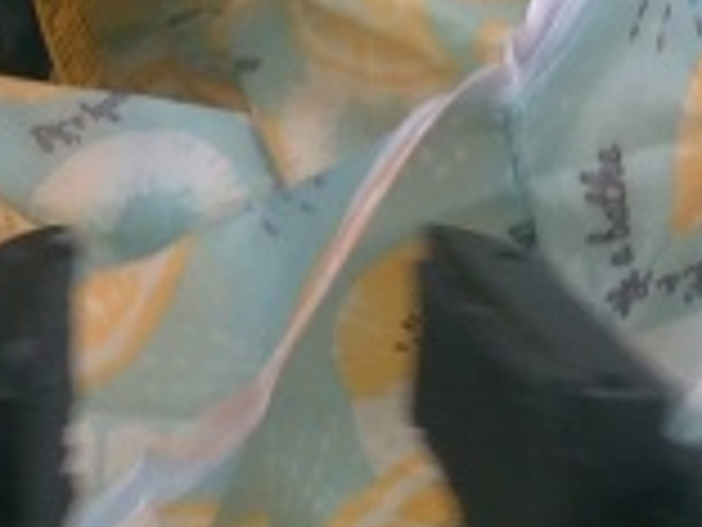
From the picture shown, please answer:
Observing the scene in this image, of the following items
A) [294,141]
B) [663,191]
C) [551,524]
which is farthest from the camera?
[294,141]

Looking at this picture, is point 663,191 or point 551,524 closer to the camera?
point 551,524

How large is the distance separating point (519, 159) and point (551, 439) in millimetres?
48

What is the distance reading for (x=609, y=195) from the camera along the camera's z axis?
119 mm

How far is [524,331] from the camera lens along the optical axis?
3.40 inches

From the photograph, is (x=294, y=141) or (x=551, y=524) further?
(x=294, y=141)

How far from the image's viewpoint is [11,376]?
72 mm

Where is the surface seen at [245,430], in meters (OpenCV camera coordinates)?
(-0.014, 0.022, 0.127)

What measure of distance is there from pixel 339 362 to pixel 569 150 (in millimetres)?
36

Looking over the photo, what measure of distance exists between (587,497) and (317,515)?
6.6 centimetres

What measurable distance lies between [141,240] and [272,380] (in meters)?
0.080

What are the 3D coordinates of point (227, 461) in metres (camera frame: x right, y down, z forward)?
(-0.017, 0.027, 0.132)

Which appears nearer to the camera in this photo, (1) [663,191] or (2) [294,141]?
(1) [663,191]

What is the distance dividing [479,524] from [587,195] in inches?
1.80

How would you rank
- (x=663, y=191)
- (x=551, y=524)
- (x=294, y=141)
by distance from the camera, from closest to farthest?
(x=551, y=524), (x=663, y=191), (x=294, y=141)

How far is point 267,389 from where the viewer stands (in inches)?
4.85

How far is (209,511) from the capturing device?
0.139 meters

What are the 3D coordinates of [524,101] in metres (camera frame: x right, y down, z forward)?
(0.019, -0.018, 0.116)

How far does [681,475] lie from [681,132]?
2.03 inches

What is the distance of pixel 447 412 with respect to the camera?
0.304 ft

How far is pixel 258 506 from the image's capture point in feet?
0.458

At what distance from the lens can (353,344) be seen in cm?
12.0

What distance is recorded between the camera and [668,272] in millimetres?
118
